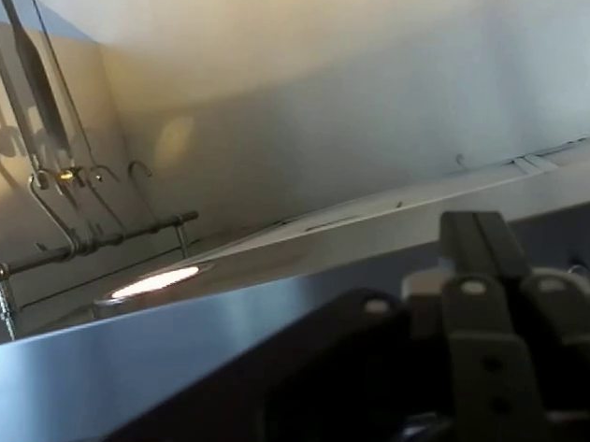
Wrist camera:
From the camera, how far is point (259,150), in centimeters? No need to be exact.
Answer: 78 cm.
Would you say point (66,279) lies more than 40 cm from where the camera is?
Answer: Yes.
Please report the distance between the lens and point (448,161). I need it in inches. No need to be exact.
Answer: 29 in.
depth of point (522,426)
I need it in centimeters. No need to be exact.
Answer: 8 cm.
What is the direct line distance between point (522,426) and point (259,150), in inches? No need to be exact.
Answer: 28 in.
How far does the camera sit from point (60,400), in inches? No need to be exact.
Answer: 12 in.
